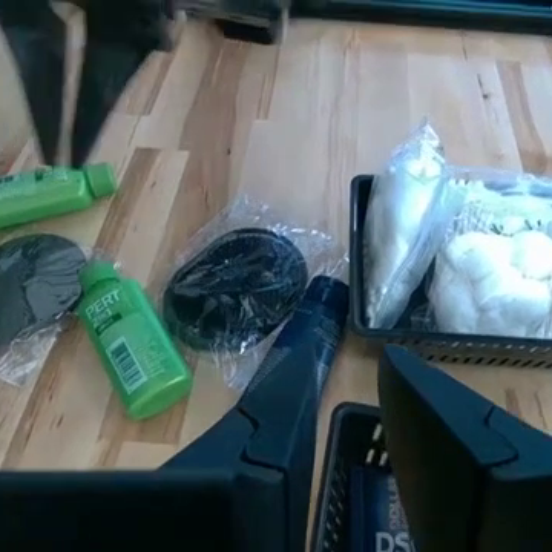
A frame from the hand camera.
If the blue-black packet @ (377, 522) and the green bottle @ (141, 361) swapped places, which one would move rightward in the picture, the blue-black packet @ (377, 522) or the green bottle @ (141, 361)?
The green bottle
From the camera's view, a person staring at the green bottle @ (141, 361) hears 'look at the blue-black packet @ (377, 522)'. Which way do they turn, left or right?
Right
